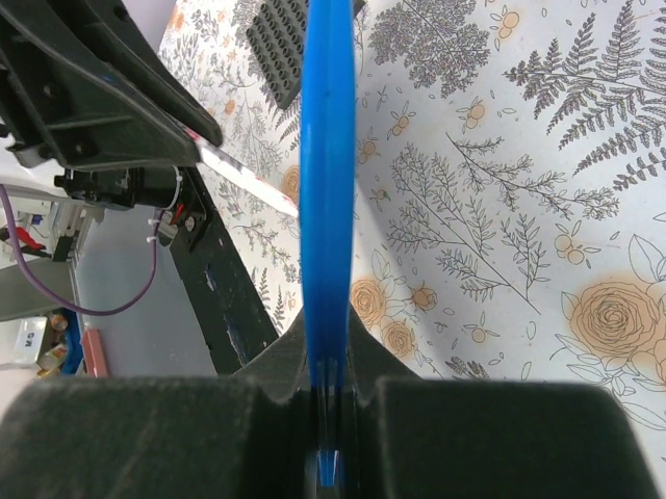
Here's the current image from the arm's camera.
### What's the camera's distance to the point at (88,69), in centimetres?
about 17.7 centimetres

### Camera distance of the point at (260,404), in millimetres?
about 39 millimetres

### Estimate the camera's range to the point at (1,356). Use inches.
about 78.6 inches

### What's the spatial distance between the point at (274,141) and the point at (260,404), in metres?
about 0.421 metres

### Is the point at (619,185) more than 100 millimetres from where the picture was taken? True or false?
true

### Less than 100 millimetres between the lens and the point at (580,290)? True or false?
false

